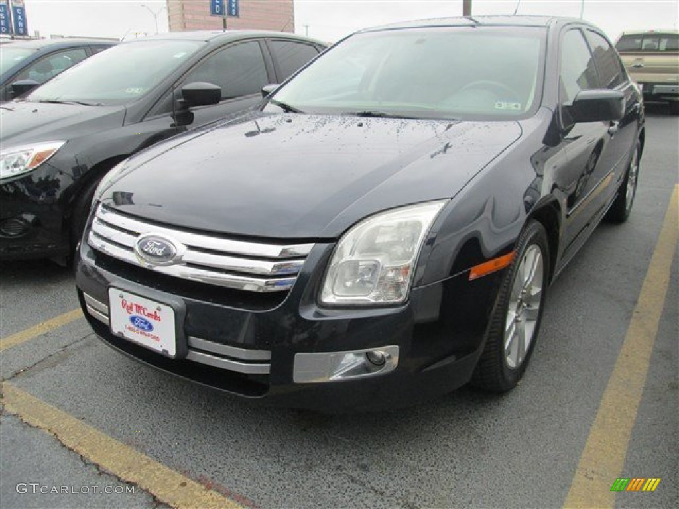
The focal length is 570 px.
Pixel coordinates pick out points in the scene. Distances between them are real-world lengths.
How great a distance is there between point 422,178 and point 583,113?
1.14m

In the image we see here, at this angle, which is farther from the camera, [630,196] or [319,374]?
[630,196]

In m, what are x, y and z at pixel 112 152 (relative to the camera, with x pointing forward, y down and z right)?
(3.60, -0.64, -1.42)

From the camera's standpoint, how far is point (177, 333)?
1858 millimetres

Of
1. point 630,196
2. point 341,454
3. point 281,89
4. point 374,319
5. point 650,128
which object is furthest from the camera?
point 650,128

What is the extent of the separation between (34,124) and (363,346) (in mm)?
2937

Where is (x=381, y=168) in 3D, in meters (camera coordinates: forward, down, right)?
(2.04, -0.30, 0.15)

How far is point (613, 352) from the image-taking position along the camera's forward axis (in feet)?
9.02

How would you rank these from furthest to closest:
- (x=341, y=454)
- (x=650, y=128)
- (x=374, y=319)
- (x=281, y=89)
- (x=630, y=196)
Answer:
(x=650, y=128), (x=630, y=196), (x=281, y=89), (x=341, y=454), (x=374, y=319)

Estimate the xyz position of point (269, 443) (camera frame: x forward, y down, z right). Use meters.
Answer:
(2.09, 0.69, -0.25)

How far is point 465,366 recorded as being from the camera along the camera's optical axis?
6.42 ft

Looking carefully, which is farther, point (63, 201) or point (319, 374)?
point (63, 201)

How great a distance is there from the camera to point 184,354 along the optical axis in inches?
74.4

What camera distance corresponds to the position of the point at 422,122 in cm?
256

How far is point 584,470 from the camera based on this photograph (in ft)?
6.43

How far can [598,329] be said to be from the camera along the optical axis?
2971 mm

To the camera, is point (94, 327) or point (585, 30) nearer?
point (94, 327)

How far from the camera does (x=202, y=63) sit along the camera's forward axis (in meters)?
4.29

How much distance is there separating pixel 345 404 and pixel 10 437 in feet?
4.20

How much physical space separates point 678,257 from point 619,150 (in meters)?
0.94

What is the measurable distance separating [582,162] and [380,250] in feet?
5.07

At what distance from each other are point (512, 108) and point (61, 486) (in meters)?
2.34

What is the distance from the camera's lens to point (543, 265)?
2.45 meters
